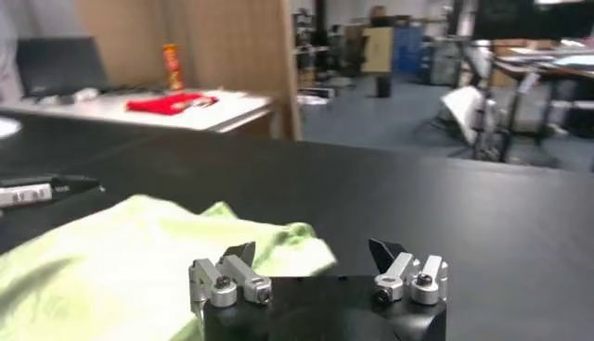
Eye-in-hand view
### I need the actual distance from the green T-shirt located at (130,255) to the red garment located at (172,102), not the on-screen one.
34.4 in

### The green T-shirt located at (130,255) is how far from the camera?
12.1 in

### What's the front-to-back distance from pixel (453,167) to pixel (119,23), relative to the camera?
49.4 in

